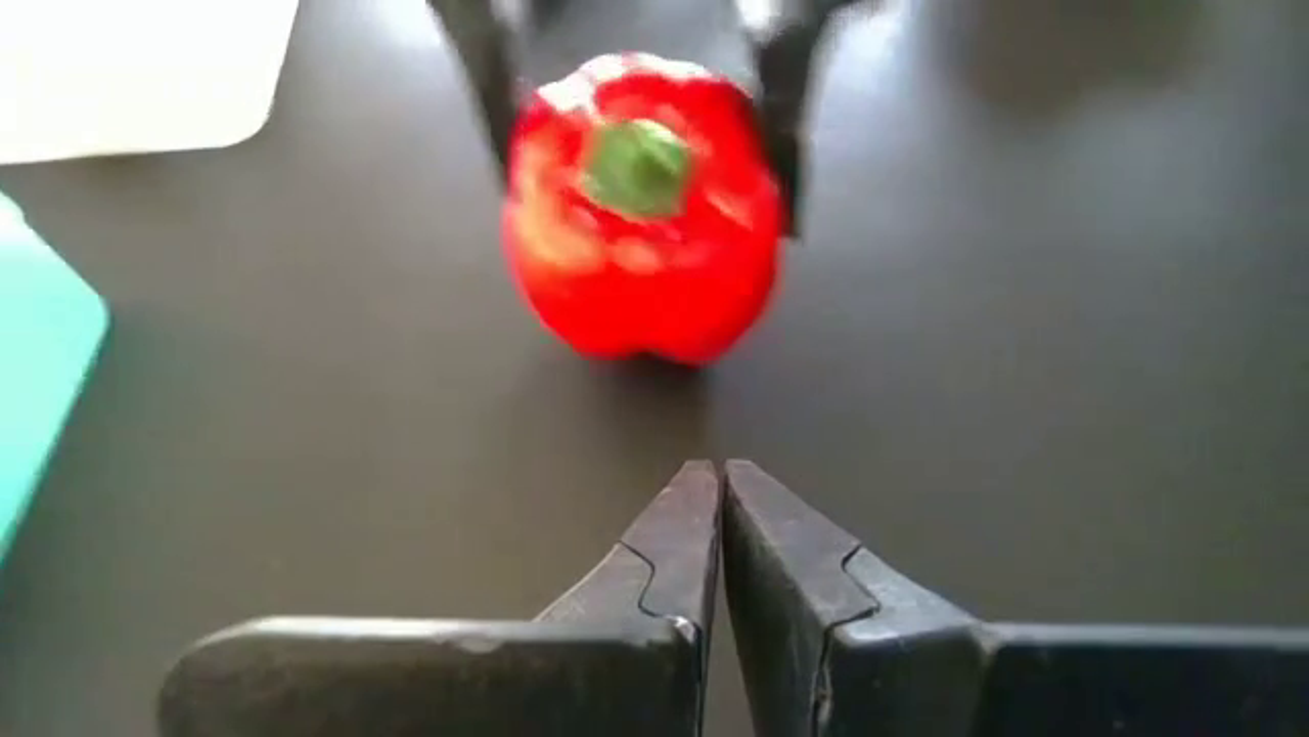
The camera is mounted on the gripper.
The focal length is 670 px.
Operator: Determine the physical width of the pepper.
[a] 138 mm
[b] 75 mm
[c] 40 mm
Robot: [b] 75 mm
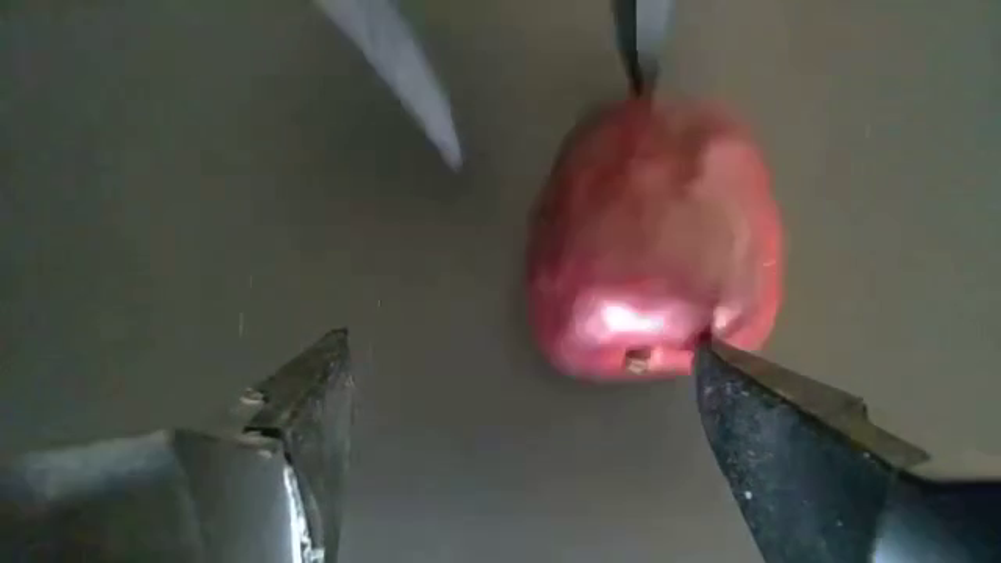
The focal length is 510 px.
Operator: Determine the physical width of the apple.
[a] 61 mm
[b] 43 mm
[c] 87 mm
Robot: [a] 61 mm
